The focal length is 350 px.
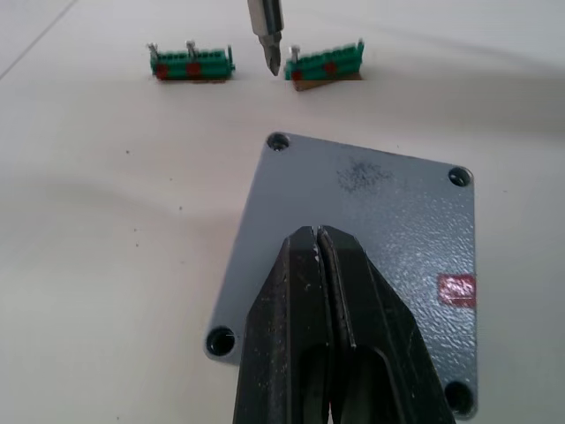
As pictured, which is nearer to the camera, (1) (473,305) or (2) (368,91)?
(1) (473,305)

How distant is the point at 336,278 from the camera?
2.76 inches

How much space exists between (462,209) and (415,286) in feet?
0.102

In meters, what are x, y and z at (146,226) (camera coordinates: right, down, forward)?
(-0.068, 0.008, 0.172)

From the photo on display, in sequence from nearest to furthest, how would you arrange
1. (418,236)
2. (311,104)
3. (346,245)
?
(346,245) → (418,236) → (311,104)

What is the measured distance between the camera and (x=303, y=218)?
0.341ft

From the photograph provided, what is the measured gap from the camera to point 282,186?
11.1cm

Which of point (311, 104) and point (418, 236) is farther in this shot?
point (311, 104)

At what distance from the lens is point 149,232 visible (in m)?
0.170

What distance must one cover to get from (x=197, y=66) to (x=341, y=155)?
0.132 m

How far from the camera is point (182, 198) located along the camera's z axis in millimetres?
179

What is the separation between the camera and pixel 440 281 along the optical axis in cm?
9.9

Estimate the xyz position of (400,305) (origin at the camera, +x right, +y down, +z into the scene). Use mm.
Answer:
(23, 18, 67)

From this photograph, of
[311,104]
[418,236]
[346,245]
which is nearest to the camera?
[346,245]

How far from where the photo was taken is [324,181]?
0.110 meters

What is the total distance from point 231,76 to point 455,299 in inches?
7.30

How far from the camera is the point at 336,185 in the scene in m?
0.111

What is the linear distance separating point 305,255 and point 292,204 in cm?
3.0

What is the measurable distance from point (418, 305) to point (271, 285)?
0.047 metres

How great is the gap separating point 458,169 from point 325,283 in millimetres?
74

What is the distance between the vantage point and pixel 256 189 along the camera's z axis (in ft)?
0.369

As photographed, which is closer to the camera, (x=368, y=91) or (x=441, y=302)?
(x=441, y=302)

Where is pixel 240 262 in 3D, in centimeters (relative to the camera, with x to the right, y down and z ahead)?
(-1.2, 1.5, 10.1)
